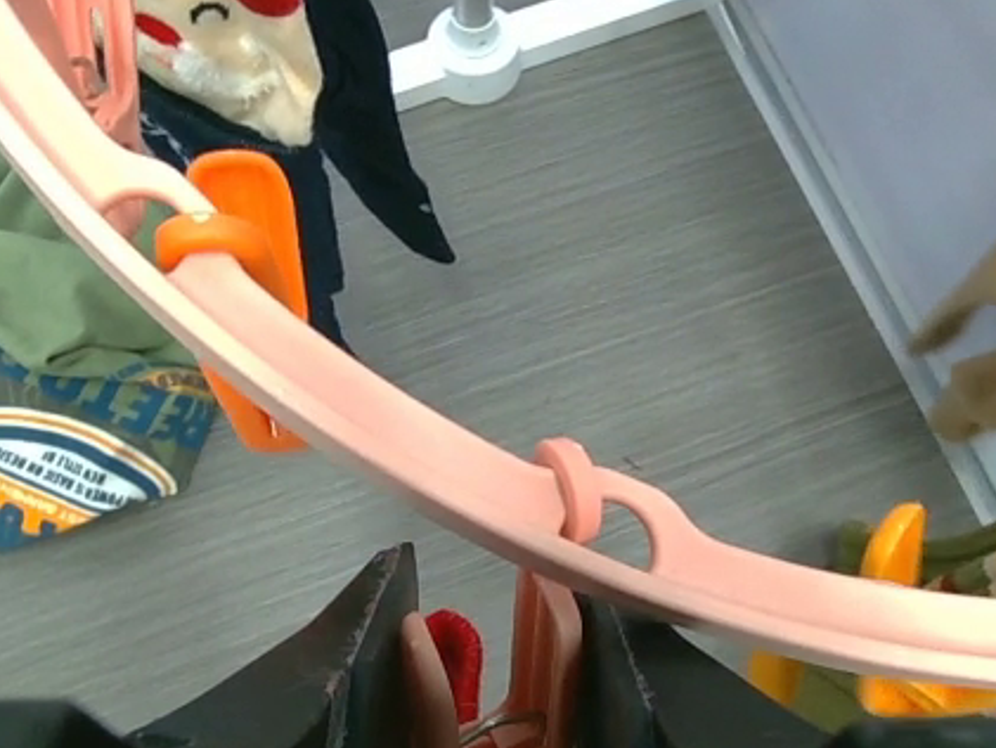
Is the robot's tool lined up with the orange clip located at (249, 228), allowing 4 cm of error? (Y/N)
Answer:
N
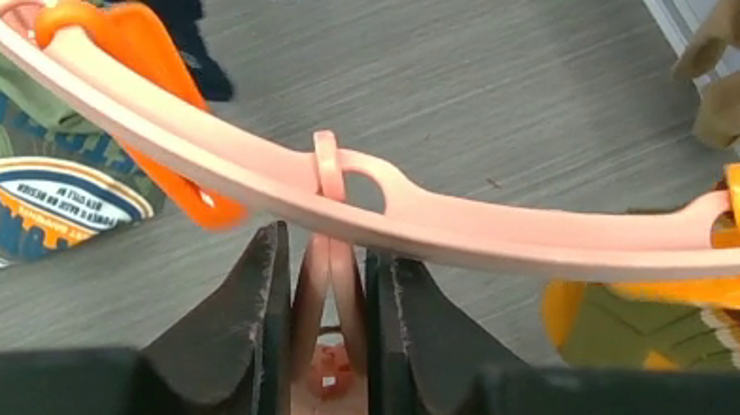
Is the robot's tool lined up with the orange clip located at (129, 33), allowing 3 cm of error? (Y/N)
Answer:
N
